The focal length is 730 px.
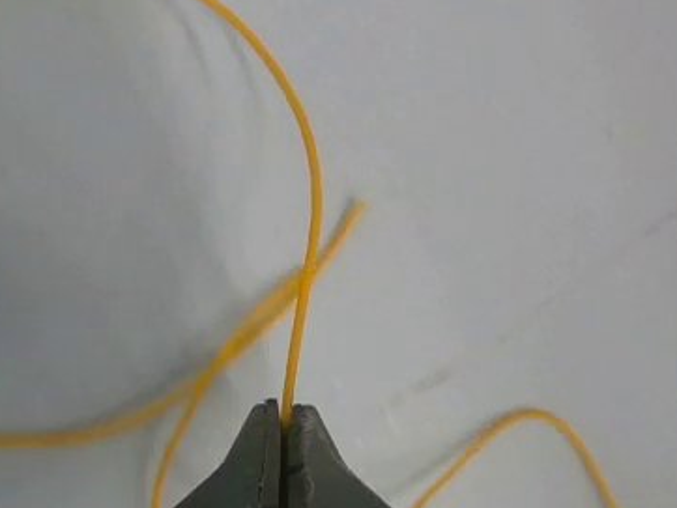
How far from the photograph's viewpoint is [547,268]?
0.207m

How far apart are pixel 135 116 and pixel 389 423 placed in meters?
0.099

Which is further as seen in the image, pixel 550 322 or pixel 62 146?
pixel 550 322

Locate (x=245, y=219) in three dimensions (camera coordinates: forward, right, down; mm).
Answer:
(172, -22, -8)

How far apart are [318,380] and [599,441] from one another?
94mm

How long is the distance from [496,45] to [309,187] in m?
0.063

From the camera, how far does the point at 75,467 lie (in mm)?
159

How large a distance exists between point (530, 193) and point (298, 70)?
72 mm

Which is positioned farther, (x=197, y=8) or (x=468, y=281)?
(x=468, y=281)

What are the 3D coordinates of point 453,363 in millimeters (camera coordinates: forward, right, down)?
(196, 31, 30)

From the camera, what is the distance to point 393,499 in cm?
19.2

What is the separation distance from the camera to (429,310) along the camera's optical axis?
193 mm

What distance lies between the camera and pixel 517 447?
0.206 metres

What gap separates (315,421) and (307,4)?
0.324 feet

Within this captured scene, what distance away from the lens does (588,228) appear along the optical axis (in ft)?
0.694

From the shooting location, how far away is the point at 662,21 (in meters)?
0.218

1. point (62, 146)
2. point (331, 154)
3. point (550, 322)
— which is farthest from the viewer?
point (550, 322)

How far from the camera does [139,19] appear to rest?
0.161m

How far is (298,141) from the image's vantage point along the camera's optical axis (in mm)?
177

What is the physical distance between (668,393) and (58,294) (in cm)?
18.1

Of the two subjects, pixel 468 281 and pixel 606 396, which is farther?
pixel 606 396

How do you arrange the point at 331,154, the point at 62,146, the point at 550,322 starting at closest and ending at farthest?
the point at 62,146, the point at 331,154, the point at 550,322

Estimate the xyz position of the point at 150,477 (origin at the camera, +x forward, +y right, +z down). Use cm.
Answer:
(16.6, -4.4, 5.3)
